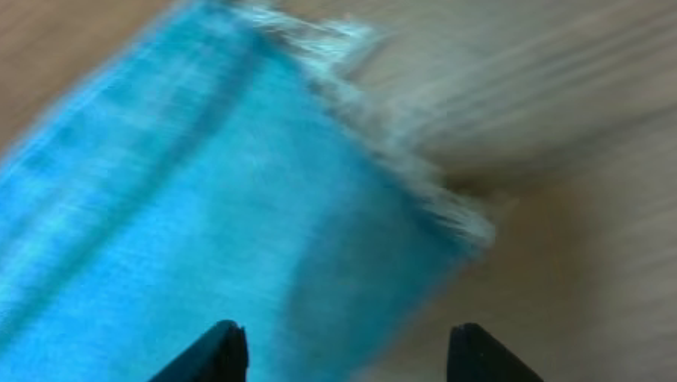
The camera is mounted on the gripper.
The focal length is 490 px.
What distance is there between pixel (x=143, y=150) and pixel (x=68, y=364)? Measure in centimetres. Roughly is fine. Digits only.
8
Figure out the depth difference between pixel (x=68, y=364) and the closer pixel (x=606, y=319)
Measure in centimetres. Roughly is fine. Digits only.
4
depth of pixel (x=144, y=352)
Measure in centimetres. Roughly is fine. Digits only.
17
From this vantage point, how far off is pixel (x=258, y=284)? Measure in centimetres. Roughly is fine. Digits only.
16
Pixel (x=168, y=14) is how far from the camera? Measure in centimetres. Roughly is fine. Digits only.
17
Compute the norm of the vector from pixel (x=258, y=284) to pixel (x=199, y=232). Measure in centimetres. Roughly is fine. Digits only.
3
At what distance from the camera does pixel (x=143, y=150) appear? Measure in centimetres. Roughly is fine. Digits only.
17
